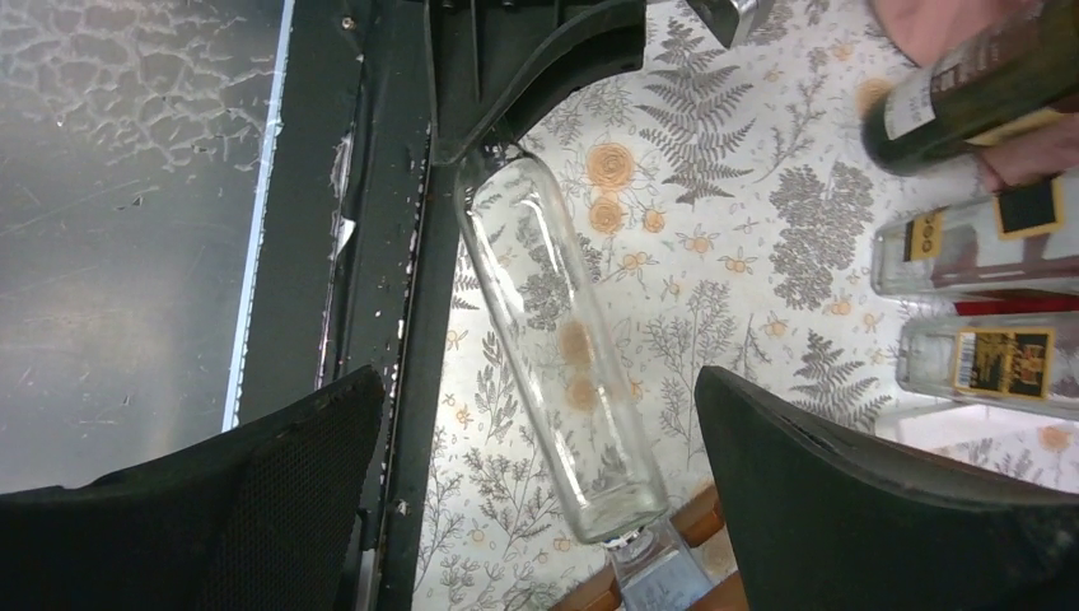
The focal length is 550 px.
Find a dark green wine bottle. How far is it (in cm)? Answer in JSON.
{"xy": [998, 88], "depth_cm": 33.2}
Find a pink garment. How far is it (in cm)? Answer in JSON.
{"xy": [1013, 168], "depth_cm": 42.9}
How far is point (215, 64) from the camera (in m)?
0.435
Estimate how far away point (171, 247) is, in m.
0.429
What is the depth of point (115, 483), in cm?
7.4
